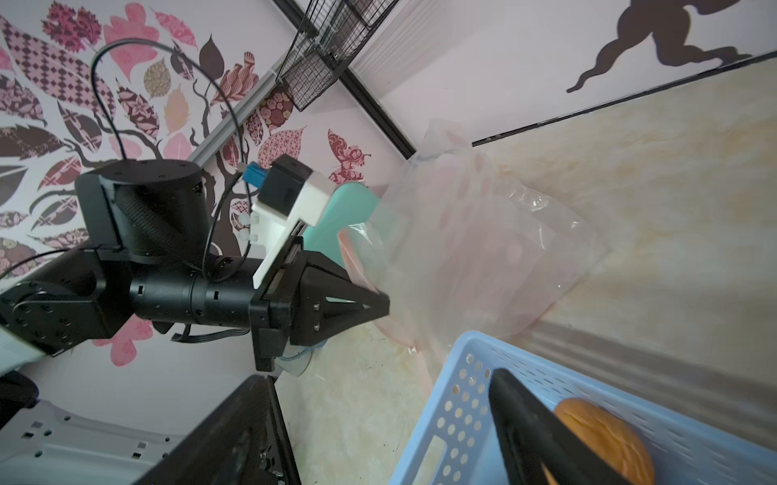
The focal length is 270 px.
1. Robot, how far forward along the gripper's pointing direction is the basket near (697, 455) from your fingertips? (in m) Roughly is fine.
0.03
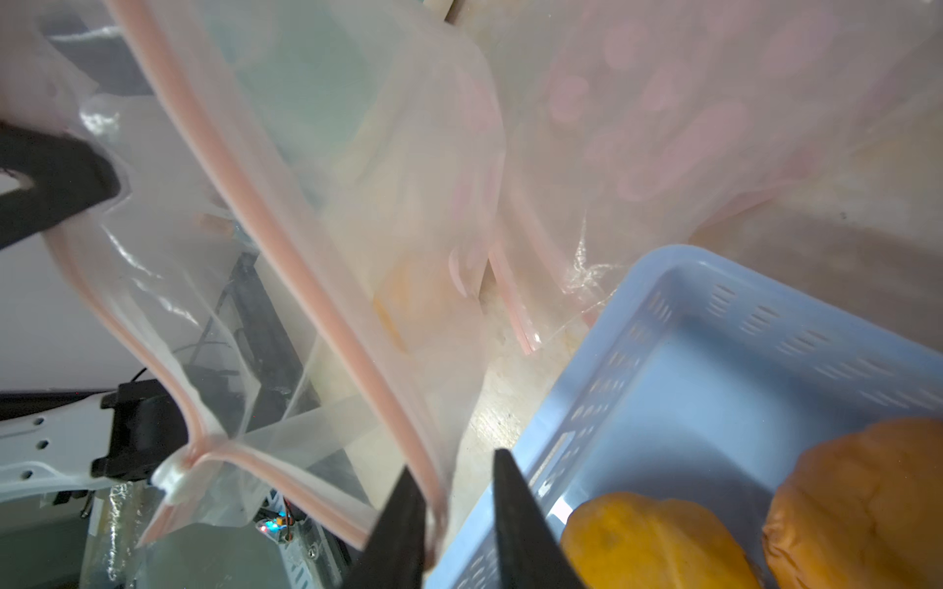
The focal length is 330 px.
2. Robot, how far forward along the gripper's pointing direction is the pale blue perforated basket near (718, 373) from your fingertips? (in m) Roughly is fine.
0.08
